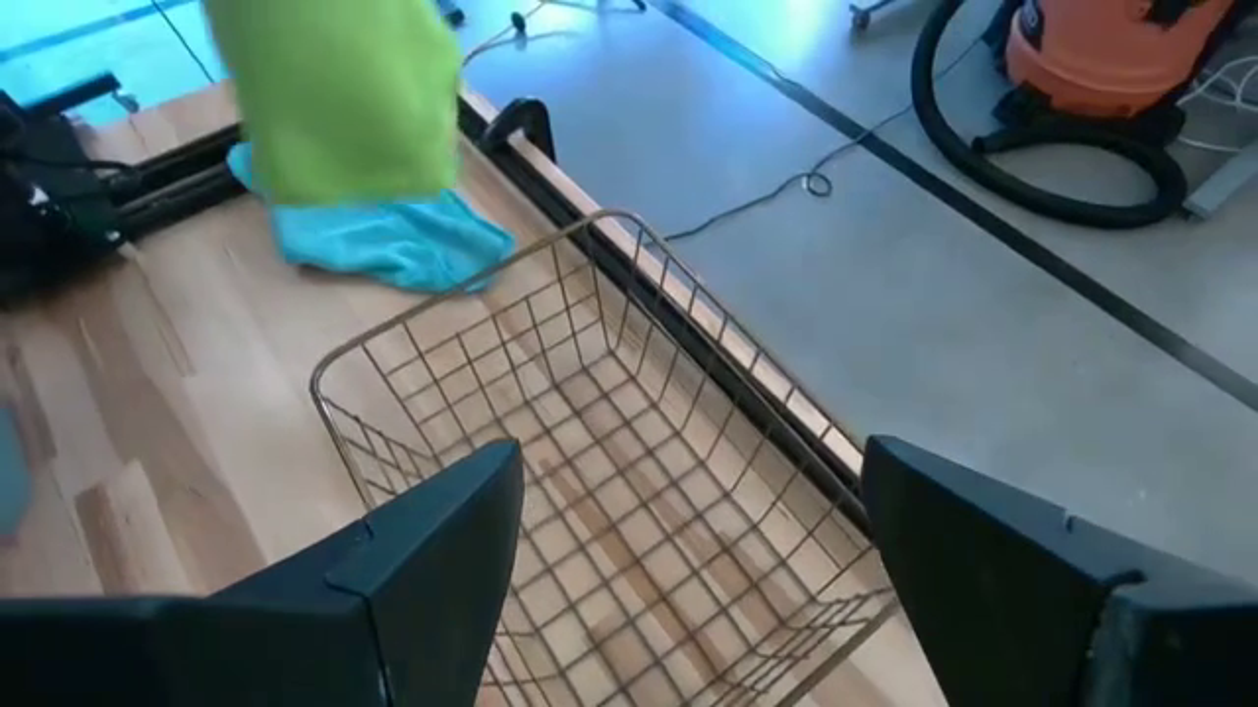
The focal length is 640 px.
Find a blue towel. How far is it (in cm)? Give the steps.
Pixel: (421, 244)
Endpoints: (284, 255), (509, 235)
Apparent span = √((509 − 284)² + (255 − 235)²) = 226 px
True span ≈ 18.9 cm
Depth = focal length × true span ÷ apparent span = 640 × 18.9 ÷ 226 = 53.5 cm
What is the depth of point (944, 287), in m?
1.648
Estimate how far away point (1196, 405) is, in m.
1.460
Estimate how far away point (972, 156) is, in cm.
186.8
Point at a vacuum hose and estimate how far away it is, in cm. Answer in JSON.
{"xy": [1058, 207], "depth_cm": 176.6}
